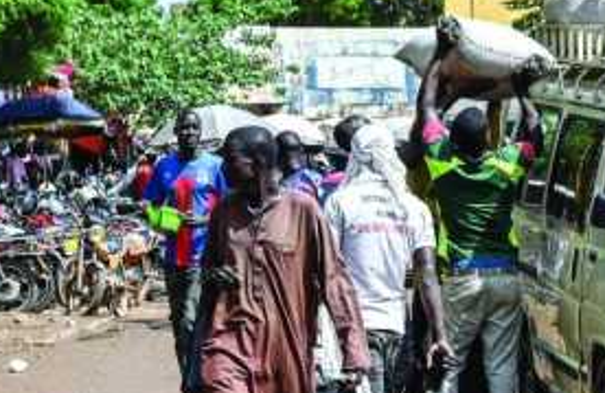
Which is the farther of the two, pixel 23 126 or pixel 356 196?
pixel 23 126

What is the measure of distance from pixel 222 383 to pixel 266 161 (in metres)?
0.89

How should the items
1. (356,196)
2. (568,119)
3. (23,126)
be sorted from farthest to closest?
(23,126) → (568,119) → (356,196)

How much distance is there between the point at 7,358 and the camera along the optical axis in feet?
68.2

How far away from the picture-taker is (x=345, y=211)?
1079 centimetres

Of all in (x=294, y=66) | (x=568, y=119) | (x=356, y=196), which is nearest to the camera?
(x=356, y=196)

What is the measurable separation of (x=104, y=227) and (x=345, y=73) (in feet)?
100

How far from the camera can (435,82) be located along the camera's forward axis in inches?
538

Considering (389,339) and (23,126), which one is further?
(23,126)

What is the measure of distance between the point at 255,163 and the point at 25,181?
3520cm

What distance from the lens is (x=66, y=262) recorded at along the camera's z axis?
25363 mm

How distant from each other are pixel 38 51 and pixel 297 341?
28417mm

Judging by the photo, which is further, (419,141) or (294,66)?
(294,66)

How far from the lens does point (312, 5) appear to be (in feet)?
239

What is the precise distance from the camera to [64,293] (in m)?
25.5

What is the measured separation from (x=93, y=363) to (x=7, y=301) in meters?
5.03

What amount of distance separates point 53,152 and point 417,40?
117ft

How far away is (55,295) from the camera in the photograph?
2539 cm

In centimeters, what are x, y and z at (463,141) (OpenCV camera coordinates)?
(87, -30, 1200)

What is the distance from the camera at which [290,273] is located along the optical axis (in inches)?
349

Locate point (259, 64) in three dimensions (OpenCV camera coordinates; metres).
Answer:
(-0.88, -2.71, 45.83)

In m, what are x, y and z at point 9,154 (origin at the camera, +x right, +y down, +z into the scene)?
(-5.93, -0.85, 45.35)

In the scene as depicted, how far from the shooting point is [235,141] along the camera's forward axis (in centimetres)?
873
